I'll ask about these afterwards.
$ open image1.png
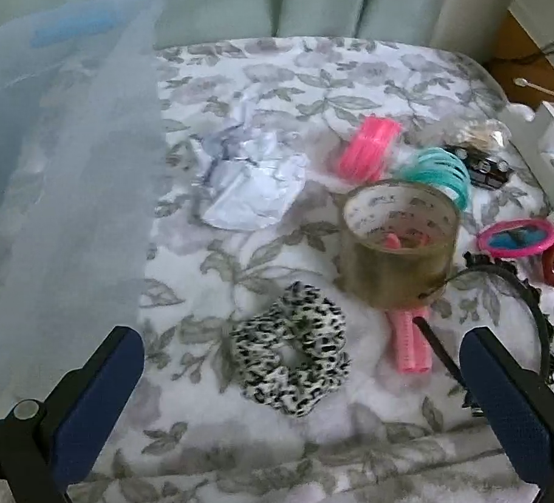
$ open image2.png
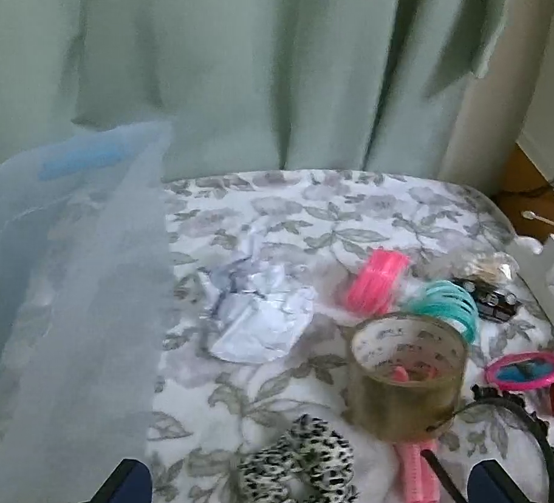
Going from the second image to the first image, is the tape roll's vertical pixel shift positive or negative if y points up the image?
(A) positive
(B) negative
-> A
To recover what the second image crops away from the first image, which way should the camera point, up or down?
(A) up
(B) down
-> B
